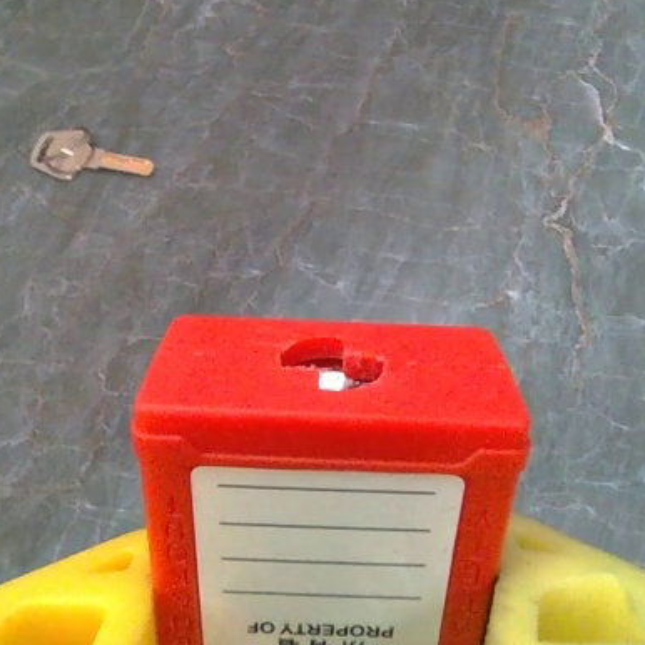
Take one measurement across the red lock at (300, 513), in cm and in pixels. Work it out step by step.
Real span ≈ 3.8 cm
Opposite edges: (148, 509), (507, 520)
Span in the image = √((507 − 148)² + (520 − 509)²) = 359 px
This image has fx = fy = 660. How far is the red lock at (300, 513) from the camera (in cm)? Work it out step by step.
Depth = focal length × real span ÷ span in the image = 660 × 3.8 ÷ 359 = 7.0 cm
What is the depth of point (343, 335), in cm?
7.9
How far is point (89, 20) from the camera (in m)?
0.315
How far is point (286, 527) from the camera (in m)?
0.070
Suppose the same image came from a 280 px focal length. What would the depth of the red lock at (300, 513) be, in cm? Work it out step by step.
Depth = focal length × real span ÷ span in the image = 280 × 3.8 ÷ 359 = 3.0 cm
